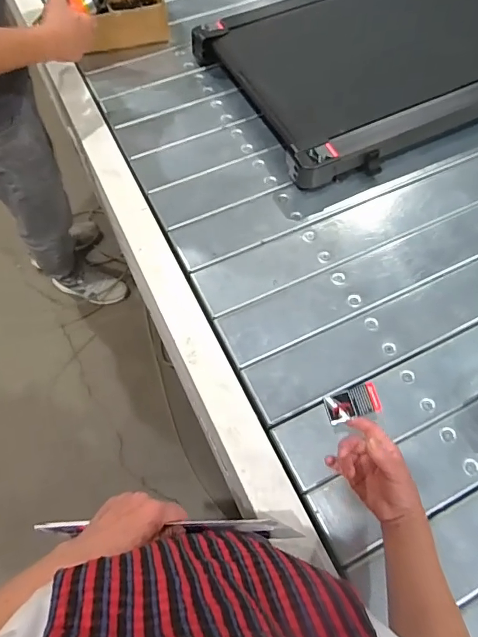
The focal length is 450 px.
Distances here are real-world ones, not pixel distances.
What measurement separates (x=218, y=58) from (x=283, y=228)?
1.571ft

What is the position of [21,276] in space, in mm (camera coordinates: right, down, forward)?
(-838, -164, 1719)

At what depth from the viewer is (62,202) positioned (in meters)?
1.141

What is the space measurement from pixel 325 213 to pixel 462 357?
355mm

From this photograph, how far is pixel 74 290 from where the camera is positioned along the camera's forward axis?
159.3cm

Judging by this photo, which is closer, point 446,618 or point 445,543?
point 446,618

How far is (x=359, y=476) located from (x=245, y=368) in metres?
0.233

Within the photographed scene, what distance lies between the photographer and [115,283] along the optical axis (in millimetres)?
1571

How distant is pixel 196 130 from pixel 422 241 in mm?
526

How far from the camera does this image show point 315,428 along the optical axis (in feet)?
2.131

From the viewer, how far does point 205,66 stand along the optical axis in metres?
1.050

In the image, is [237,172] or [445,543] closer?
[445,543]

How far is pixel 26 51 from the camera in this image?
2.436ft

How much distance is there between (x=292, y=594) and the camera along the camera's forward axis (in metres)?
0.306

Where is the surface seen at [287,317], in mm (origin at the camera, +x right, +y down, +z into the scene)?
(81, -2, 735)

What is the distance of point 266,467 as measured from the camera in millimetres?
626

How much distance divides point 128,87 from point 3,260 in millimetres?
1010

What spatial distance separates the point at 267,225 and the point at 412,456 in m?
0.465

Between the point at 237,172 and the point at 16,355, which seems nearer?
the point at 237,172

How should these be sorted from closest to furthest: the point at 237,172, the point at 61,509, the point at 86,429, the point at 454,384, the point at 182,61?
the point at 454,384 < the point at 237,172 < the point at 182,61 < the point at 61,509 < the point at 86,429

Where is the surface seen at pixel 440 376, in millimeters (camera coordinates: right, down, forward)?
(327, 94, 724)

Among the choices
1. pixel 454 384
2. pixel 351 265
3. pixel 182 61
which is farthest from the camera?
pixel 182 61

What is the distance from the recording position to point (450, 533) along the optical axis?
23.67 inches
